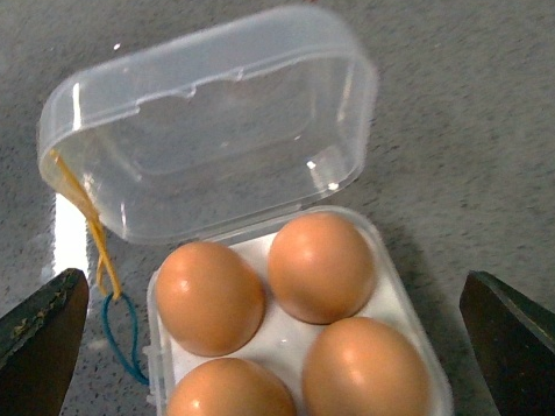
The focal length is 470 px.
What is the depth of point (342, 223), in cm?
17.3
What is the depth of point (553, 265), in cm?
19.6
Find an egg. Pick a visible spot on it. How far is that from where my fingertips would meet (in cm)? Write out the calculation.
Where the fingertips would meet: pixel (265, 283), depth ~ 10.0 cm
Egg: pixel (229, 406), depth ~ 13.8 cm
Ahead = object depth - fingertip depth = 13.8 - 10.0 = 3.8 cm
Right of the fingertips ~ -0.8 cm
Down from the fingertips ~ 4.5 cm
Straight-line distance = sqrt(ahead**2 + right**2 + down**2) = sqrt(3.8**2 + (-0.8)**2 + 4.5**2) = 5.9 cm
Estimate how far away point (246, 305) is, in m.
0.172
